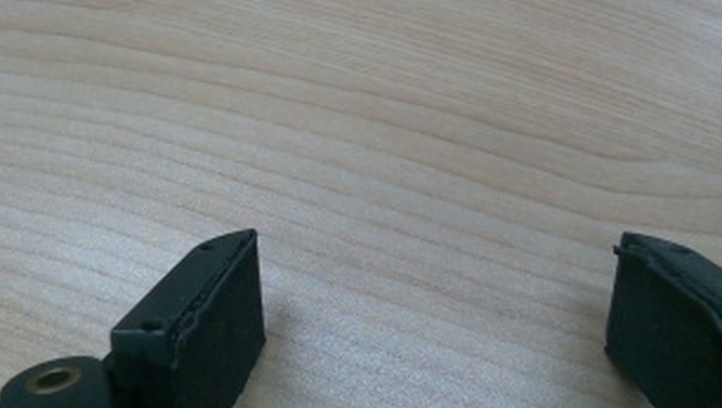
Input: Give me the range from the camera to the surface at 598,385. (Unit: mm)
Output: 95mm.
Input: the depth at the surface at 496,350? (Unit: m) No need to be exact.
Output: 0.10m.
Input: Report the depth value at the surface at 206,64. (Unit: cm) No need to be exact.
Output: 15cm.
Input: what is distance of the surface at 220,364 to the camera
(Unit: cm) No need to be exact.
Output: 7cm.
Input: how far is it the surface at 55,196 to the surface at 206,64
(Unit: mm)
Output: 52mm.
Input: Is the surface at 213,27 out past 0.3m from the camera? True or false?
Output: False.
